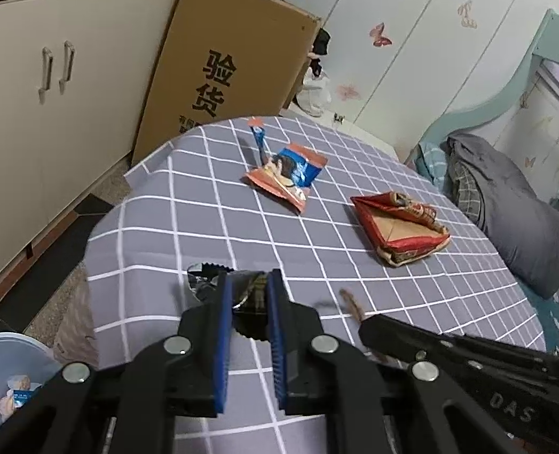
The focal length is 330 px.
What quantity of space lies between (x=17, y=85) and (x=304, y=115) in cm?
120.8

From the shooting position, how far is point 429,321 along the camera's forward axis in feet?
0.915

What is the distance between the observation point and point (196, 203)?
0.251 meters

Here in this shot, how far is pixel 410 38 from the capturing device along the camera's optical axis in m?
1.367

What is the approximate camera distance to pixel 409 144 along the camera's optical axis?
1.713 metres

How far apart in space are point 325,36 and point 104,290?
5.048 ft

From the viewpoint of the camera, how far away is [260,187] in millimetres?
305

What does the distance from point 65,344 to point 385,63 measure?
1717 mm

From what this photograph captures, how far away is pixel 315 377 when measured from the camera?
0.074 meters

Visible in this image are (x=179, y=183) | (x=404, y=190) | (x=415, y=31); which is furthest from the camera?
(x=415, y=31)

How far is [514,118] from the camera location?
1472mm

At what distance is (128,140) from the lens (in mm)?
1127

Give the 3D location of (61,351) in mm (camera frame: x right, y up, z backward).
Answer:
(-292, -180, -356)

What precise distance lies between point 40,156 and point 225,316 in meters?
0.801

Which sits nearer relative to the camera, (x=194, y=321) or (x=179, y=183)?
(x=194, y=321)

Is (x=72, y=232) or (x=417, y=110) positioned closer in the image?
(x=72, y=232)

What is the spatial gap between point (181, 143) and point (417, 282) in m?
0.276

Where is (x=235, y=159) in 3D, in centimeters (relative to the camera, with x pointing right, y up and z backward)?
(-4.3, 6.6, -31.9)

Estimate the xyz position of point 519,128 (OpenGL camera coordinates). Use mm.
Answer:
(1443, 528, -1494)

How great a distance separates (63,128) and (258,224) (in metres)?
0.708

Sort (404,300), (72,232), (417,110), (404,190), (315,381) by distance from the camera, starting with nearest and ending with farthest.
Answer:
(315,381) → (404,300) → (404,190) → (72,232) → (417,110)

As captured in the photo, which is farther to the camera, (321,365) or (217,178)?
(217,178)

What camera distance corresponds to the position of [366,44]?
1.429 meters
